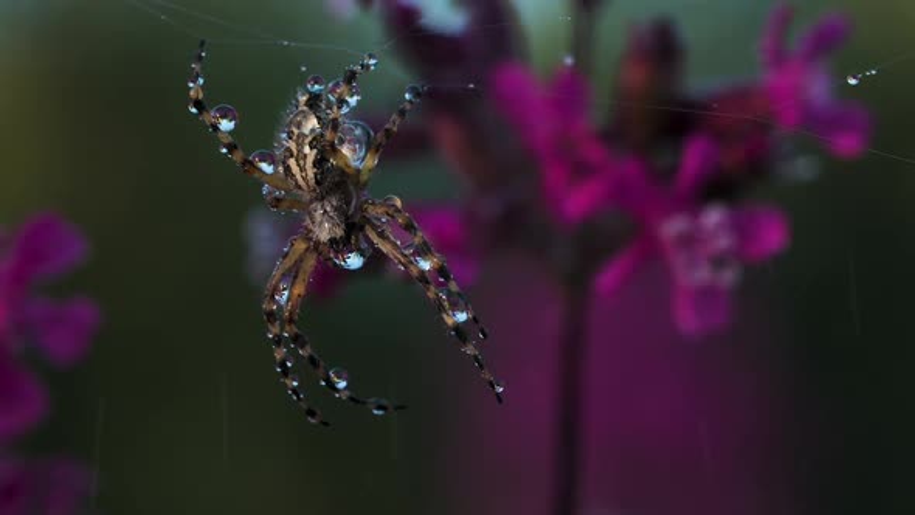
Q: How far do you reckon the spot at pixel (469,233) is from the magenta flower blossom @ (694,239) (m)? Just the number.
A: 0.017
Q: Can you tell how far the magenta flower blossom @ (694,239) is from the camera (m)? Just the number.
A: 0.127
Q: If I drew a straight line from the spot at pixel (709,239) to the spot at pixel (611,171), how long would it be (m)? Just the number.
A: 0.009
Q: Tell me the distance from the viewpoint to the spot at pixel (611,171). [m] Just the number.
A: 0.126
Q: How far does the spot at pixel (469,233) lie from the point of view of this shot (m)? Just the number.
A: 0.131
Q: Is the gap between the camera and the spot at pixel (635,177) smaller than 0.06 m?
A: nope
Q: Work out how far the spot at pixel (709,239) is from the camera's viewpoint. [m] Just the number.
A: 0.127
